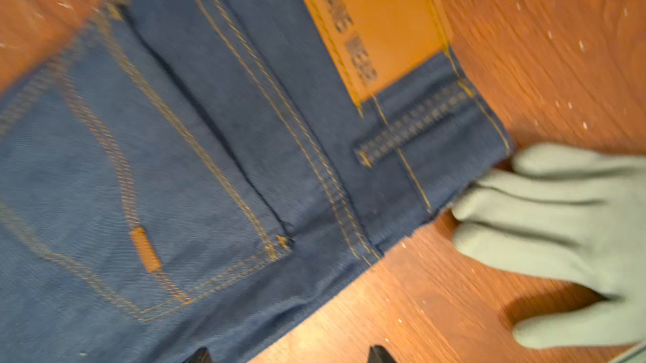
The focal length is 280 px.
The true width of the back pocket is 0.176 m.
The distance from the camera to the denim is 0.182 m.
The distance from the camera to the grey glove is 0.156 m.
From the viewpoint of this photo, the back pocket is 0.184 m away.
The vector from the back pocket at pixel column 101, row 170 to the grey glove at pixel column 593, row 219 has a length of 0.298 m.
